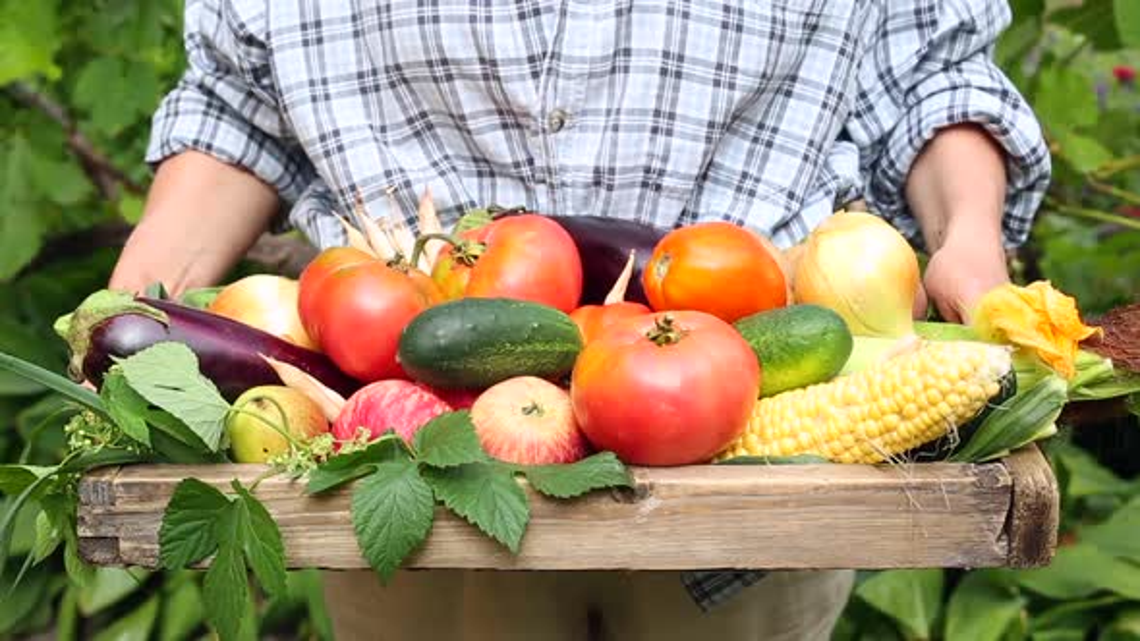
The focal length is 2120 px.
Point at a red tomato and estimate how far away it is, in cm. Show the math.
Location: (665, 389)
Edges: (572, 402), (758, 373)
Span in the image = √((758 − 572)² + (402 − 373)²) = 188 px
True span ≈ 9.6 cm
Depth = focal length × true span ÷ span in the image = 2120 × 9.6 ÷ 188 = 108.3 cm
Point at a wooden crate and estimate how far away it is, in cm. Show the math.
Location: (652, 516)
Edges: (80, 524), (1054, 516)
Span in the image = √((1054 − 80)² + (524 − 516)²) = 974 px
True span ≈ 49.4 cm
Depth = focal length × true span ÷ span in the image = 2120 × 49.4 ÷ 974 = 107.5 cm
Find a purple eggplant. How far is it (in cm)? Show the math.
Location: (196, 333)
Edges: (64, 321), (358, 383)
Span in the image = √((358 − 64)² + (383 − 321)²) = 300 px
True span ≈ 16.7 cm
Depth = focal length × true span ÷ span in the image = 2120 × 16.7 ÷ 300 = 118.0 cm
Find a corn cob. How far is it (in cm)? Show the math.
Location: (880, 406)
Edges: (717, 456), (1011, 363)
Span in the image = √((1011 − 717)² + (456 − 363)²) = 308 px
True span ≈ 15.9 cm
Depth = focal length × true span ÷ span in the image = 2120 × 15.9 ÷ 308 = 109.4 cm
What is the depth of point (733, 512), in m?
1.07
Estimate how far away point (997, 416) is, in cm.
109.5
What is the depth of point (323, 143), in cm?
145.8
